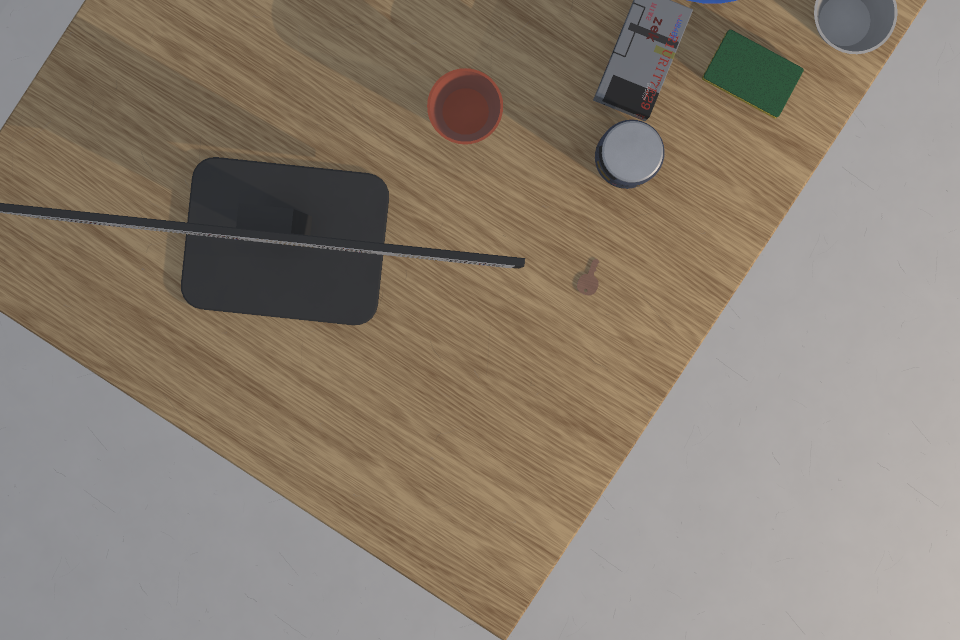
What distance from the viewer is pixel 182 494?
3467 millimetres

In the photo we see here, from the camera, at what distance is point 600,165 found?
8.553ft

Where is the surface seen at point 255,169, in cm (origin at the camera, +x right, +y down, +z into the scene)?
(-24.9, -16.7, 268.1)

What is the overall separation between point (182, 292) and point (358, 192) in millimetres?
225

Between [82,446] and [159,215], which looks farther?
[82,446]

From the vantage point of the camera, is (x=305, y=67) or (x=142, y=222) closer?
(x=142, y=222)

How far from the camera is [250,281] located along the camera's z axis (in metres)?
2.683

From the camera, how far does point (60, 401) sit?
3.465 metres

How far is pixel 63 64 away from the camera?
8.823ft

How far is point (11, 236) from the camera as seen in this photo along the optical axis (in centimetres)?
269.2

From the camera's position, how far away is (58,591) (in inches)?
136.58

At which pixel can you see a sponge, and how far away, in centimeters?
(752, 74), 266.4 centimeters

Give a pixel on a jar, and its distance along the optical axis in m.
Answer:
(629, 154), 2.573 m

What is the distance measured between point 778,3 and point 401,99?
0.432 meters

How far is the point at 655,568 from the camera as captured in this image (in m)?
3.469

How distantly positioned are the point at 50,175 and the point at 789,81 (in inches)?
32.50

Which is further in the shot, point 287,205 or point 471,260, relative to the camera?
point 287,205

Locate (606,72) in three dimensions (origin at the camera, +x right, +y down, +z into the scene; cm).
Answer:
(13.7, -26.8, 261.6)

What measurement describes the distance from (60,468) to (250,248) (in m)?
0.906
